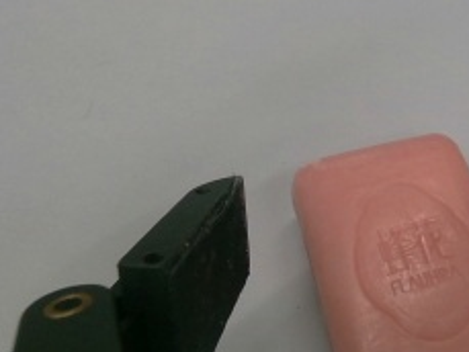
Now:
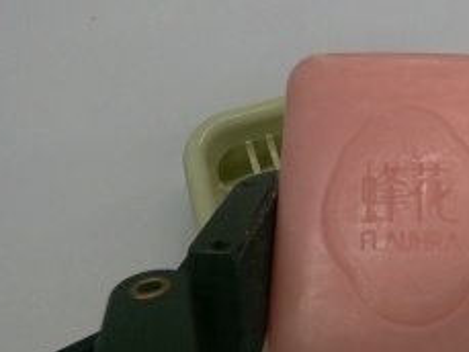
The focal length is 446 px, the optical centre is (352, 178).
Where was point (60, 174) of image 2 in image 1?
out of view
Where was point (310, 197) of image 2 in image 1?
moved
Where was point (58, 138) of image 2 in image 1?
out of view
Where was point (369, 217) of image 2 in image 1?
moved
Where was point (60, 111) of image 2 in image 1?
out of view
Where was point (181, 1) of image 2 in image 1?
out of view
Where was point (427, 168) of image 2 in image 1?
moved
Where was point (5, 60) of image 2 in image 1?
out of view
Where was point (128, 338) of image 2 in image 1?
on the gripper
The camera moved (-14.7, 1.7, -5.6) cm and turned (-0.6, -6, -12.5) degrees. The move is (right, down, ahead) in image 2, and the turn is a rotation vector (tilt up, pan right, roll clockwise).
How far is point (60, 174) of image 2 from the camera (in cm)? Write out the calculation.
Same point in image 1: out of view, so can't triangulate
Depth ≈ 19.5 cm
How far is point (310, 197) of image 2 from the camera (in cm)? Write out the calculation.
Same point in image 1: it moved, so can't triangulate
Depth ≈ 7.7 cm
